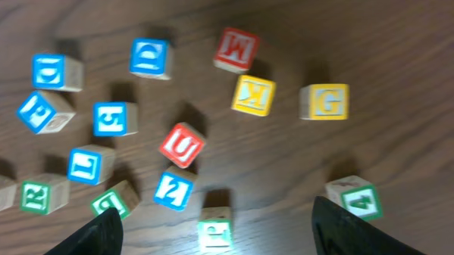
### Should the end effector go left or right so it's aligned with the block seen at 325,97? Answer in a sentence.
To reach the block seen at 325,97, the hand has to go right.

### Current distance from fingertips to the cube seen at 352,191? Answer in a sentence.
The gap between the jaw tips and the cube seen at 352,191 is about 0.171 m.

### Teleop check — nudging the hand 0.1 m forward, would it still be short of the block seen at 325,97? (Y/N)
Y

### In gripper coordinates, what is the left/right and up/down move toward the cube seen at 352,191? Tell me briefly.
Move 0.123 m right and 0.062 m down.

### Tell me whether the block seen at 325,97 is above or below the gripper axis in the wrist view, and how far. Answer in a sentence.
The gripper's vertical error to the block seen at 325,97, expressed in its own frame, is 0.013 m up.

